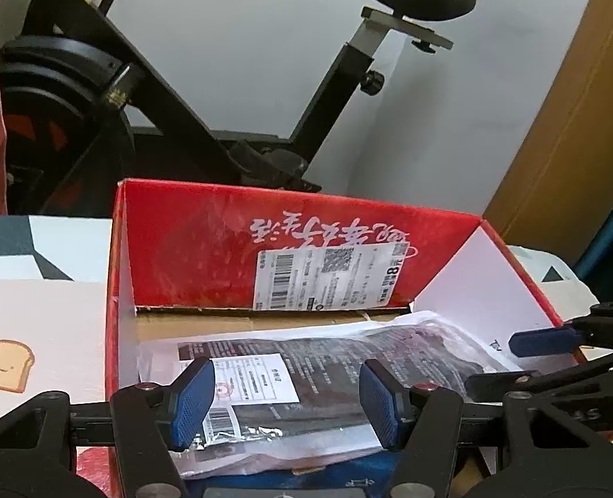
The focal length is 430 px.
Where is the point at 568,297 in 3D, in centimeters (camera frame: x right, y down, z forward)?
(40.6, 7.0, 57.5)

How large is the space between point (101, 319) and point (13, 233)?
0.15m

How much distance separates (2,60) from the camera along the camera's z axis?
57.9cm

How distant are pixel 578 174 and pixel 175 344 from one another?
0.74 metres

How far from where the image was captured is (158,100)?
29.35 inches

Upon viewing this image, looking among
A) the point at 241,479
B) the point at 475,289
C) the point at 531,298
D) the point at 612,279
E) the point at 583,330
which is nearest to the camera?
the point at 241,479

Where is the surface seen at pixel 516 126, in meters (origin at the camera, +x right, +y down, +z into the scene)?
(0.388, -0.227, 0.707)

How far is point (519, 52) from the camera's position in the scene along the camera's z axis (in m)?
0.69

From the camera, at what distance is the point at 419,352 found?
11.80 inches

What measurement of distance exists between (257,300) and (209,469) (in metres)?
0.17

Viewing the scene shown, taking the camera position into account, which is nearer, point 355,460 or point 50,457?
point 50,457

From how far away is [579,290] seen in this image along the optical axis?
1.979 ft

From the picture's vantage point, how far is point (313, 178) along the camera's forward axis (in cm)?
131.5

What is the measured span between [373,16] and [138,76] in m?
0.45

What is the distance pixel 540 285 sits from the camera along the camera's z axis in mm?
575

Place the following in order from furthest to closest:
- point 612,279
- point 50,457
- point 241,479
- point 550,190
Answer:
point 612,279 → point 550,190 → point 241,479 → point 50,457

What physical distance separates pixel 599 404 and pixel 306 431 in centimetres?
15.0

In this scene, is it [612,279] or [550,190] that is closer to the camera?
[550,190]

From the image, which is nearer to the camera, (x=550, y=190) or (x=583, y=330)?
(x=583, y=330)

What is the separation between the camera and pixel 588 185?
703 mm

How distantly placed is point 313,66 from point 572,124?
67.4cm

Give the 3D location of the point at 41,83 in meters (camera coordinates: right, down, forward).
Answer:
(-0.471, -0.304, 0.628)

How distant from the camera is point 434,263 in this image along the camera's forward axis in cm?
38.4
